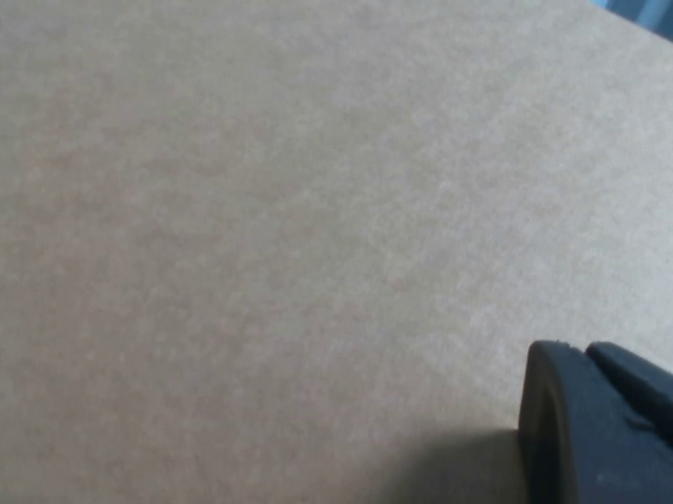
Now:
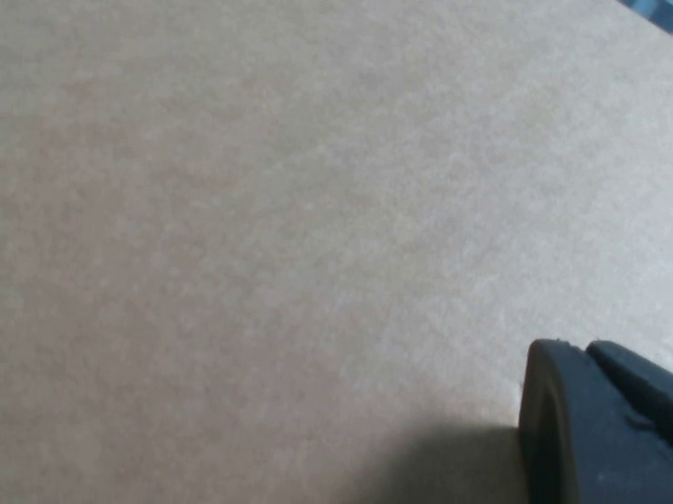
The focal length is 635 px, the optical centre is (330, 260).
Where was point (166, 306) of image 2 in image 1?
[154, 372]
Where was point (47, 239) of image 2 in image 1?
[35, 316]
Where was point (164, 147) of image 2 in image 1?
[148, 210]
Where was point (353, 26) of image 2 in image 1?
[333, 66]
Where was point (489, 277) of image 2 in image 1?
[486, 309]
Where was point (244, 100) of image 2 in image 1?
[226, 153]
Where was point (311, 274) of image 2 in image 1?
[301, 324]
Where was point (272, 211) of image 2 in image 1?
[259, 263]
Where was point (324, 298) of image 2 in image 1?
[315, 348]
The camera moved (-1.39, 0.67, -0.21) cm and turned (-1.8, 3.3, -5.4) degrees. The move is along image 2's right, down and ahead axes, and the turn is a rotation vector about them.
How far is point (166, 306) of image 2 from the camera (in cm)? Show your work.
Same point in image 1: (154, 372)
Lens distortion: small
Corrected for the turn = (154, 372) rotated by (1.8, -3.3, 5.4) degrees = (106, 334)
Parallax in x = 106 - 166 = -60 px
Pixels from centre = 106 - 330 = -224 px
Depth = (focal length * move right - pixels from centre * move ahead) / parallax = (635 * (-1.39) - (-224) * (-0.21)) / (-60) = (-882.65 - 47.04) / (-60) = -929.69 / (-60) = 15.5 cm
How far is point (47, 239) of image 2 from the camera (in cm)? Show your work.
Same point in image 1: (35, 316)
Lens distortion: small
Corrected for the turn = (35, 316) rotated by (1.8, -3.3, 5.4) degrees = (-13, 267)
Parallax in x = -13 - 47 = -60 px
Pixels from centre = -13 - 330 = -343 px
Depth = (focal length * move right - pixels from centre * move ahead) / parallax = (635 * (-1.39) - (-343) * (-0.21)) / (-60) = (-882.65 - 72.03) / (-60) = -954.68 / (-60) = 15.9 cm
